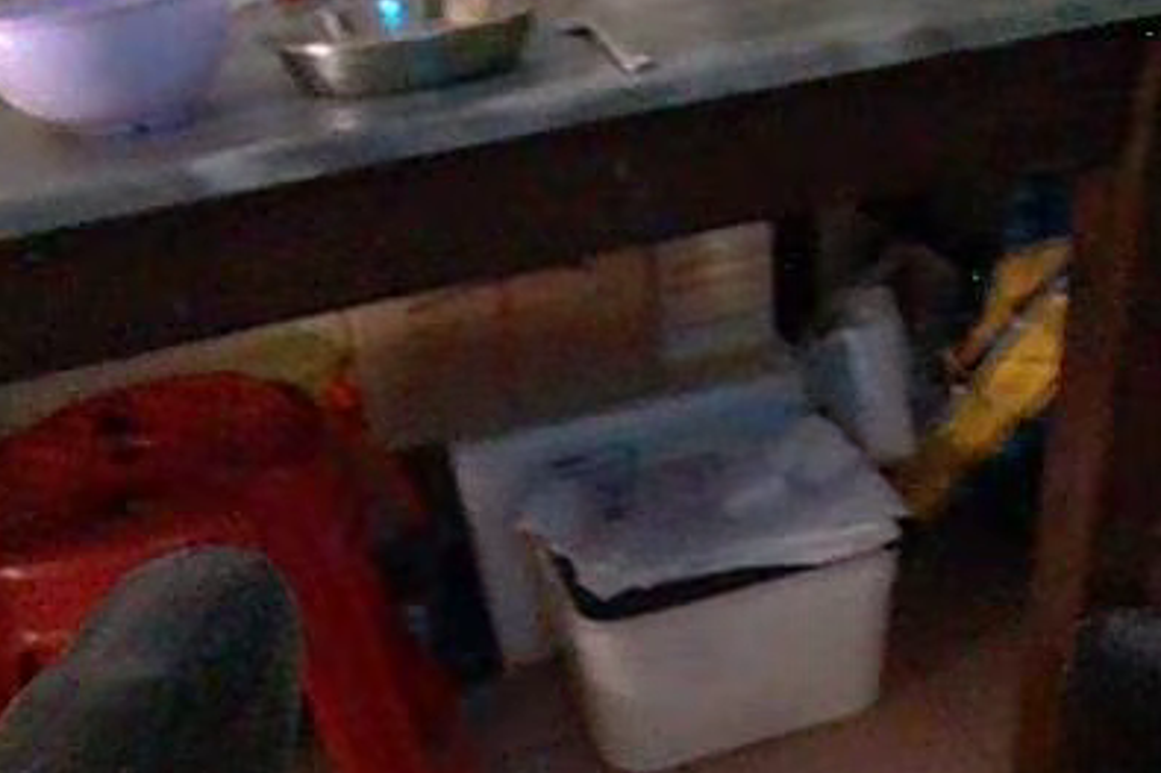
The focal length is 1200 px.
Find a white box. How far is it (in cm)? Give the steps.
Position in the image: (671, 689)
Endpoints: (575, 667), (883, 657)
Span in pixels = sqrt((883 - 575)**2 + (667 - 657)**2) = 308 px
True span ~ 30.1 cm
Depth = focal length * true span / span in pixels = 1200 * 30.1 / 308 = 117.3 cm
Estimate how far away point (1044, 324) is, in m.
1.04
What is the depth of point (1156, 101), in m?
0.71
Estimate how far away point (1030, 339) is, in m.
1.05
